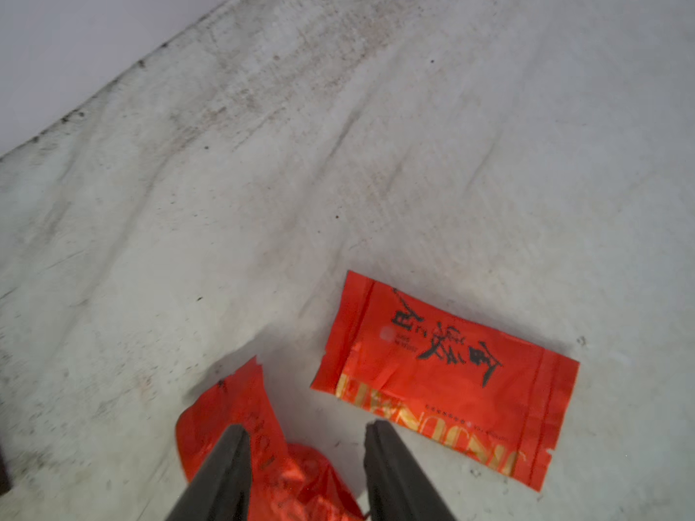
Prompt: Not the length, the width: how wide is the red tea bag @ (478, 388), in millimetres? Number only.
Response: 51

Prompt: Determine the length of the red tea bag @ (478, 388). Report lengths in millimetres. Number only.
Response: 105

